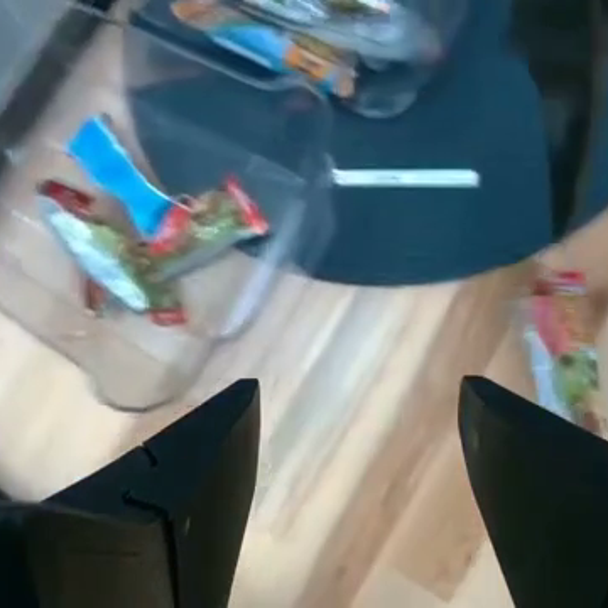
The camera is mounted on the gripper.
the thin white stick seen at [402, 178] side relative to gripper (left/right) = Right
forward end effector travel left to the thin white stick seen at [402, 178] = 25.3 cm
